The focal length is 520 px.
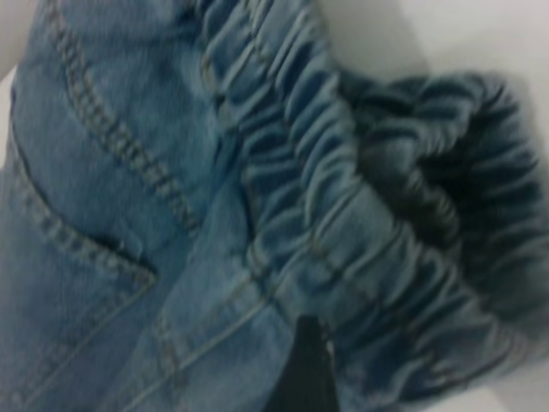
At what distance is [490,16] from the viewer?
15.8 cm

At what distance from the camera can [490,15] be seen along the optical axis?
15.8cm

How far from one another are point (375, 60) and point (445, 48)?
26 millimetres

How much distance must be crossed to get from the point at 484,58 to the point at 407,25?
3.0 cm

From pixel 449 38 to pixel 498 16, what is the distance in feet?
0.051

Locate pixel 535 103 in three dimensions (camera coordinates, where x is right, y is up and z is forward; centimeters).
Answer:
(7.4, 2.9, 15.1)

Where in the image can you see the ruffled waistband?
(343, 224)

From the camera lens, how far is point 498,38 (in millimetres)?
157

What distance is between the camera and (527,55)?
0.151 m

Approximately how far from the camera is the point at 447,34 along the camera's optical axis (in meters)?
0.168

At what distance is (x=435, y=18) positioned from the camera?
170mm

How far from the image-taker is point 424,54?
0.568 ft

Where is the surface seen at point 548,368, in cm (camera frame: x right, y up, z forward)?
(7.9, -4.7, 15.1)

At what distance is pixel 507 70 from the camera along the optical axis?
15.5cm

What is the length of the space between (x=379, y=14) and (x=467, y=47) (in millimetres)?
36
